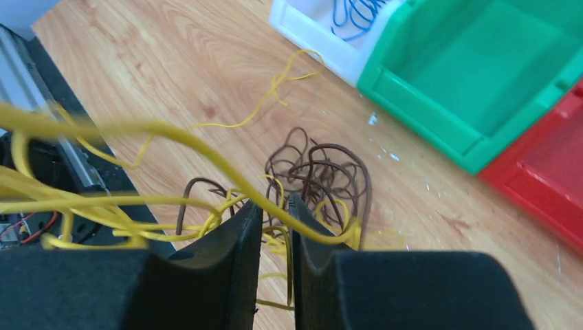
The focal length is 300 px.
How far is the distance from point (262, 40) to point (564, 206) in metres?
0.310

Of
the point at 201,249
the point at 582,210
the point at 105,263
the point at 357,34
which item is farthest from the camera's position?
the point at 357,34

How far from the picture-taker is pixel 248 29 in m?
0.351

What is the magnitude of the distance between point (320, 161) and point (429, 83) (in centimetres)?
12.7

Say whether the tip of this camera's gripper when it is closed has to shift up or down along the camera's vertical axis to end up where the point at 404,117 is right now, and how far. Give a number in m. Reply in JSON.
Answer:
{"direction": "up", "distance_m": 0.058}

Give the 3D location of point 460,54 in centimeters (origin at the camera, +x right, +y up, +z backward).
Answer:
(16.4, 10.4, -28.1)

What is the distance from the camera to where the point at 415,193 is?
25.5 cm

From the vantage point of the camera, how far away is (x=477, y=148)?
0.700 ft

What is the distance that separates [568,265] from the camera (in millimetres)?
216

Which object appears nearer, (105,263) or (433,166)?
(105,263)

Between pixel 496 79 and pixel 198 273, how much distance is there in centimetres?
31.6

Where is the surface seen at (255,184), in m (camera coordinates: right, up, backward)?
(-0.033, -0.021, -0.290)

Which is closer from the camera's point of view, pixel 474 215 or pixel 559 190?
pixel 559 190

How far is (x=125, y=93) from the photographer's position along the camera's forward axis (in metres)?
0.364

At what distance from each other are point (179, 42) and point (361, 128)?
0.252 m

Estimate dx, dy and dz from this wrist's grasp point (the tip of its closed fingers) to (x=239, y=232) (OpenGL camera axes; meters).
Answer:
(-0.010, -0.002, 0.055)

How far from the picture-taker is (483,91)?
26.6 cm

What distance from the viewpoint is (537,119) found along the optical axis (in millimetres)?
184

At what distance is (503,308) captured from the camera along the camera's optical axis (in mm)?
30

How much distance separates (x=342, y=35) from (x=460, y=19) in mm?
117

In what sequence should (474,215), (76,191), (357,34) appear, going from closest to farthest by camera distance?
(474,215) < (357,34) < (76,191)

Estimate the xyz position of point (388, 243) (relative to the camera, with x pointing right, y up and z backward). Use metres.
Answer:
(0.083, -0.068, -0.248)

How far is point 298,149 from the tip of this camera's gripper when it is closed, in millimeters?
146

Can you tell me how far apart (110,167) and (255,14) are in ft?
0.826

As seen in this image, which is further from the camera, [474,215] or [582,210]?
[474,215]

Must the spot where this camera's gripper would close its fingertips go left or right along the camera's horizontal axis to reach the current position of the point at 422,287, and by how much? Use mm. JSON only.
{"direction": "right", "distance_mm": 20}

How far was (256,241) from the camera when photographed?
0.377 feet
